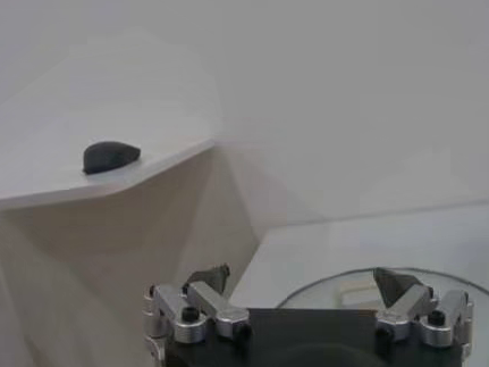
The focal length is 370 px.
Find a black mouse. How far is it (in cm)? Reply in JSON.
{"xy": [107, 155], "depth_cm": 55.1}
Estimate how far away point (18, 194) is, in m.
0.475
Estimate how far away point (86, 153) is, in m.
0.551
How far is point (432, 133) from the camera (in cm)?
68.8
